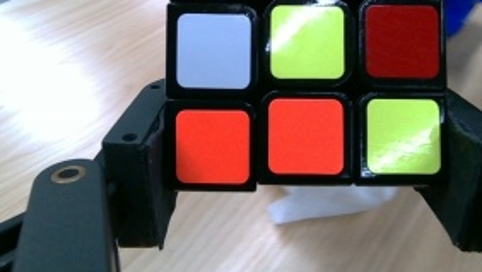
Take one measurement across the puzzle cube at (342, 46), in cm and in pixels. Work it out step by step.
Actual size: about 6.1 cm
Edge pixels: (168, 50), (443, 45)
Size in the image = sqrt((443 - 168)^2 + (50 - 45)^2) = 275 px
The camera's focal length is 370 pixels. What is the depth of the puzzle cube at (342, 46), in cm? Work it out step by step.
Depth = focal length * actual size / size in the image = 370 * 6.1 / 275 = 8.2 cm
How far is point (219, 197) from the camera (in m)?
0.20
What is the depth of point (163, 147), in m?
0.08
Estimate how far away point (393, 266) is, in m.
0.17
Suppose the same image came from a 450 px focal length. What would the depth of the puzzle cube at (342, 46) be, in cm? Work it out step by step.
Depth = focal length * actual size / size in the image = 450 * 6.1 / 275 = 10.0 cm
